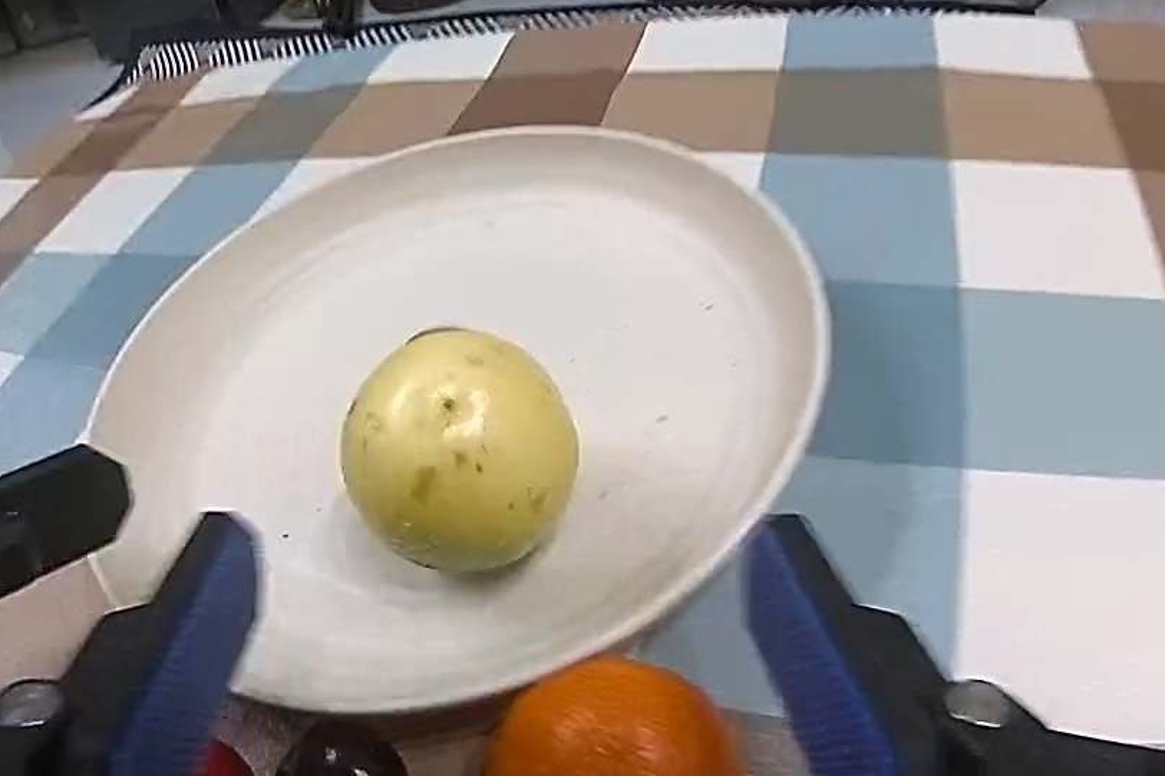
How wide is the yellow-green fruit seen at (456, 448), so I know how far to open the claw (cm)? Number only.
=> 5.3
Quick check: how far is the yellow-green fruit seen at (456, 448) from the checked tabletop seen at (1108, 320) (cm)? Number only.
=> 18.9
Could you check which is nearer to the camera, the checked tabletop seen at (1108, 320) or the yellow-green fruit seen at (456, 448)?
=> yellow-green fruit
